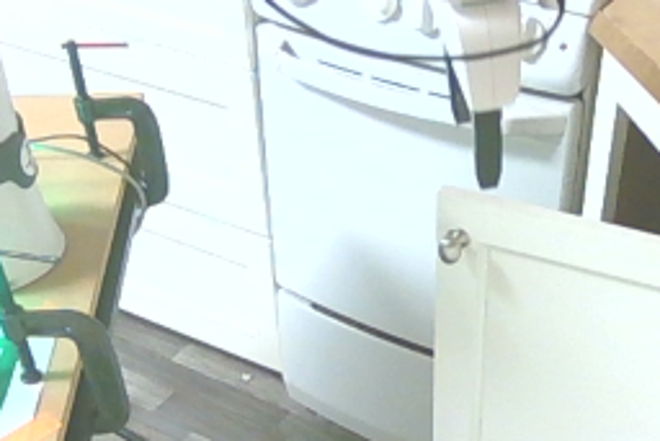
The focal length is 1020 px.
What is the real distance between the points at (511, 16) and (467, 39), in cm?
3.4
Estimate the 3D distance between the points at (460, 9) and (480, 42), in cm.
2.6
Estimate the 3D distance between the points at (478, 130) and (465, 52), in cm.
9.9
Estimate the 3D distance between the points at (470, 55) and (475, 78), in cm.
1.8
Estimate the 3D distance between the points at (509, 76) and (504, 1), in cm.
5.1
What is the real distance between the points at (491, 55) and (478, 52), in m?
0.009
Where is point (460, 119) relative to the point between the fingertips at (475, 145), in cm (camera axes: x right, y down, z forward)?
-1.3, -2.6, 2.7
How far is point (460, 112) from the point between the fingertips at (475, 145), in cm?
4.1
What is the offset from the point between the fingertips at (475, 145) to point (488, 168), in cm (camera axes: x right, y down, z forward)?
1.0, 2.5, -4.2
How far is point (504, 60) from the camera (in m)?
0.703
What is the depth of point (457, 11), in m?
0.687
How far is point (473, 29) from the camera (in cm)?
68.9
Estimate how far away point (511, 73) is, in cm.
71.0
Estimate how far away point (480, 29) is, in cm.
68.9
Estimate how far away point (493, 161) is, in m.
0.815
